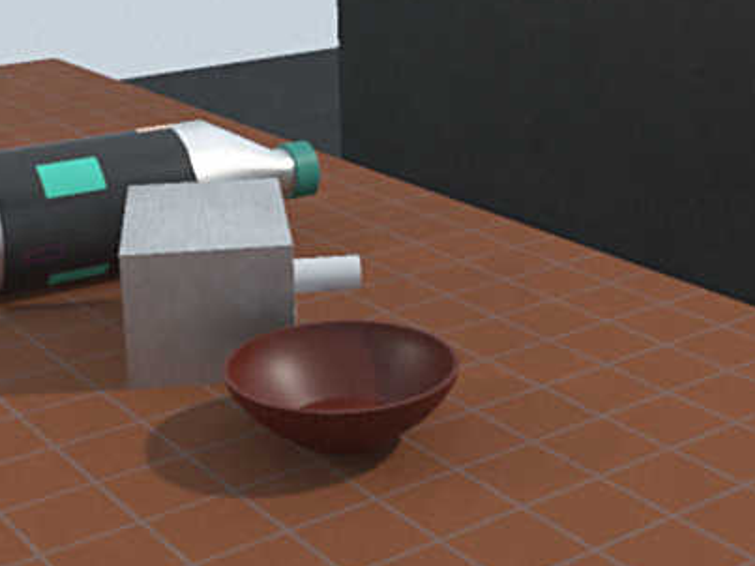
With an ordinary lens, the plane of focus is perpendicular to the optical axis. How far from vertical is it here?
20°

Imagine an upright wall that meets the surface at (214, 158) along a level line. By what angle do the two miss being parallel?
40°

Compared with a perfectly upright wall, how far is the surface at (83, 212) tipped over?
13°

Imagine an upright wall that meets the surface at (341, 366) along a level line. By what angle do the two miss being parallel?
45°

